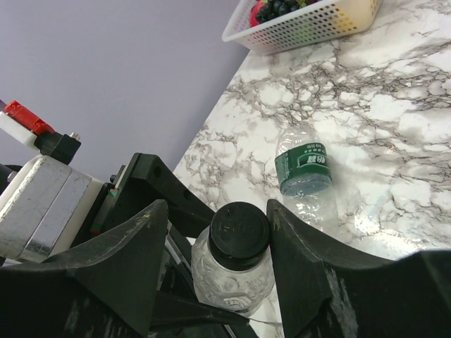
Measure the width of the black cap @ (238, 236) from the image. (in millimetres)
About 28 mm.
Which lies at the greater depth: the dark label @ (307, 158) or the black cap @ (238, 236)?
The dark label.
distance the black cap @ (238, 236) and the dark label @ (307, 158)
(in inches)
About 10.7 in.
